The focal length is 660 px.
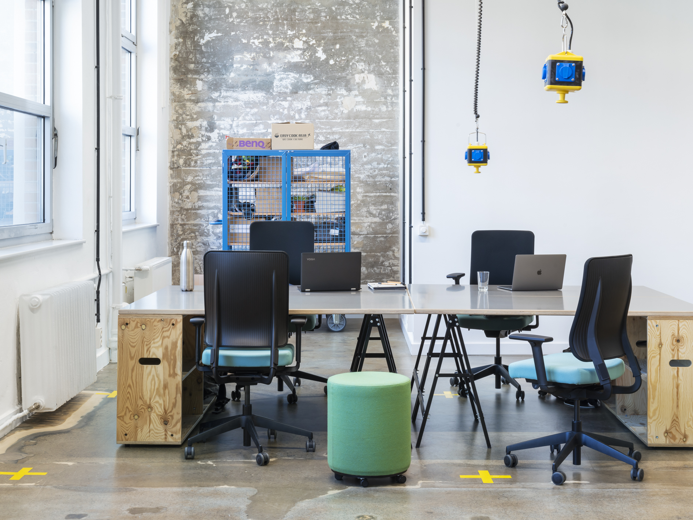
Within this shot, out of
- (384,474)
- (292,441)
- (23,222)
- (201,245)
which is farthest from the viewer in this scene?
(201,245)

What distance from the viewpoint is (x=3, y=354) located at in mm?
3635

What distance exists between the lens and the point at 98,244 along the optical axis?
5127 millimetres

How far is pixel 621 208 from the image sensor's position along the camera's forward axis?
5.73 metres

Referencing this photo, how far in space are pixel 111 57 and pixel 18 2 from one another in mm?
1188

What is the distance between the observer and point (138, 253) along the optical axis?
6.49m

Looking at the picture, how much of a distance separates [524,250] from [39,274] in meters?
3.35

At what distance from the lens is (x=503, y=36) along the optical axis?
563 cm

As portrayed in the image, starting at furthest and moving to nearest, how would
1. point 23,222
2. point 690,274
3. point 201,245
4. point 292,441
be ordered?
point 201,245, point 690,274, point 23,222, point 292,441

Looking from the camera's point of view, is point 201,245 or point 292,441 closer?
point 292,441

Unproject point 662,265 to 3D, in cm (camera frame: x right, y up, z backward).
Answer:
(275, -5, -575)

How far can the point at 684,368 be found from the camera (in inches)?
138

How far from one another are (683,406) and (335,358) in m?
2.83

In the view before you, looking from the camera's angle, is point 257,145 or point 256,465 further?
point 257,145

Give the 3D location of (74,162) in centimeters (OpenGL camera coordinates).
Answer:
(-198, 71, -479)

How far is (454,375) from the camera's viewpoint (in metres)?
3.75

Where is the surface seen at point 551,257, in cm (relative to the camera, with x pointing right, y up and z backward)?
(130, 2, -417)

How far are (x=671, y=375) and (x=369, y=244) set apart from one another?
13.8ft

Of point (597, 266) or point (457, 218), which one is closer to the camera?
point (597, 266)

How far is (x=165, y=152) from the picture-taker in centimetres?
722

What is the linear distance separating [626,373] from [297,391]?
2.17 metres

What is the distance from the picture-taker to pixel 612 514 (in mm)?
2754

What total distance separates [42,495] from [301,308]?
4.88ft
